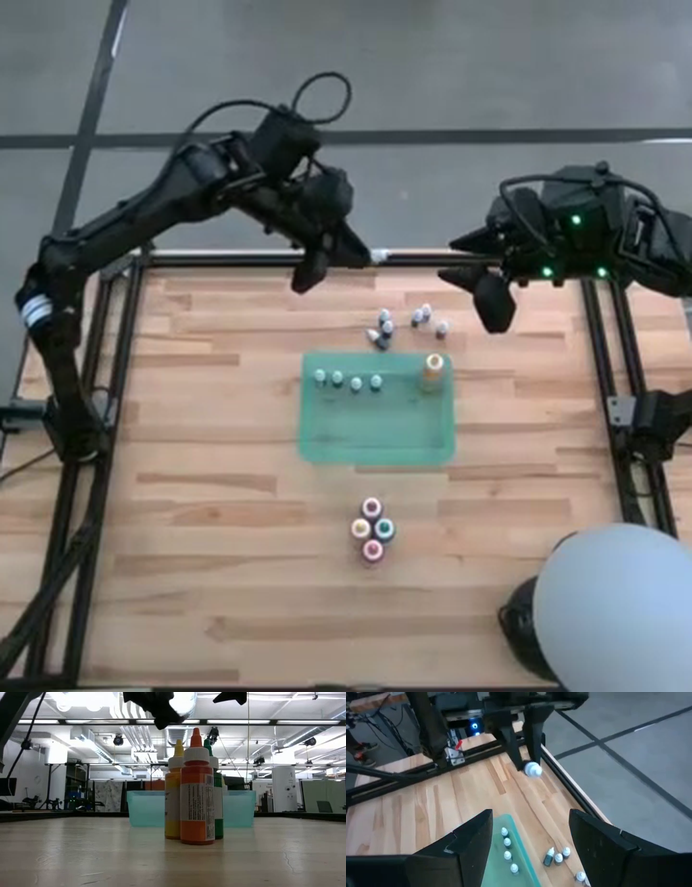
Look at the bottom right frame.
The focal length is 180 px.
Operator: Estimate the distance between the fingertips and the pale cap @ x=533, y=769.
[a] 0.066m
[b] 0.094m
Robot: [b]
